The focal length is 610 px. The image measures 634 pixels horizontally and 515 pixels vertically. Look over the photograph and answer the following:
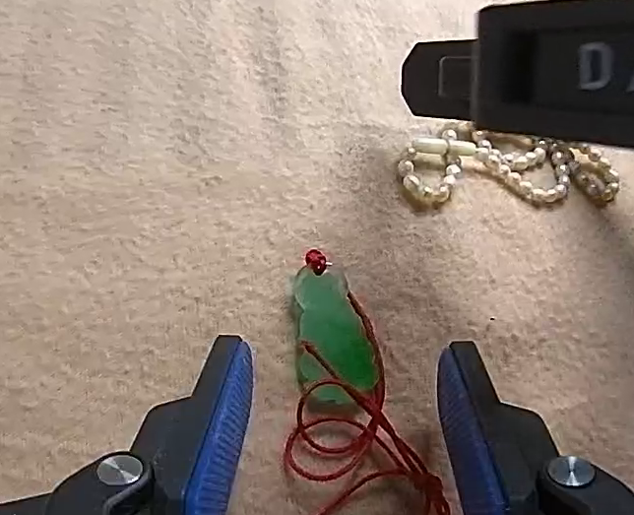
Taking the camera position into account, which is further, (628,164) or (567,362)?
(628,164)

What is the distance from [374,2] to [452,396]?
13.0 centimetres

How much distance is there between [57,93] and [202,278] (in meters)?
0.064

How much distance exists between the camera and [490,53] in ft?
0.246

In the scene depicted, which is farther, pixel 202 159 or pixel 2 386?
pixel 202 159

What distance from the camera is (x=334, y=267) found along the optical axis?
143 millimetres

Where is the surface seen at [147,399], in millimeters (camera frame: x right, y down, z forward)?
(-36, 30, 123)

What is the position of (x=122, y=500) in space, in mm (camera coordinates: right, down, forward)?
(-26, 32, 73)

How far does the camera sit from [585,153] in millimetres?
172

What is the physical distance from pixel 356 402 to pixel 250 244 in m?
0.044

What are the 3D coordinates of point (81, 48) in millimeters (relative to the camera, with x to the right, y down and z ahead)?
(-66, -56, 152)

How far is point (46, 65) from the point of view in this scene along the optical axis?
0.148 metres

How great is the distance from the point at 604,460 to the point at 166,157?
13.5 cm

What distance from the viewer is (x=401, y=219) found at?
153 millimetres

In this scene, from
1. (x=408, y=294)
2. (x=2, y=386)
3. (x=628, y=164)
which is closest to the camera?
(x=2, y=386)

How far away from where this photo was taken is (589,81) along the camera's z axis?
6.3cm

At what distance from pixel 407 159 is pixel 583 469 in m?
0.099

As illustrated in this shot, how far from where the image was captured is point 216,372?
0.105 metres

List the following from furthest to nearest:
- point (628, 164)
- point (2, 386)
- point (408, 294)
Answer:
point (628, 164), point (408, 294), point (2, 386)

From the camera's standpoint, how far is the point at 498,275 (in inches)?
5.98

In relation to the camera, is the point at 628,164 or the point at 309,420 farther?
the point at 628,164

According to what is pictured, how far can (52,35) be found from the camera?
0.152m

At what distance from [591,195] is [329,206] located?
82 millimetres
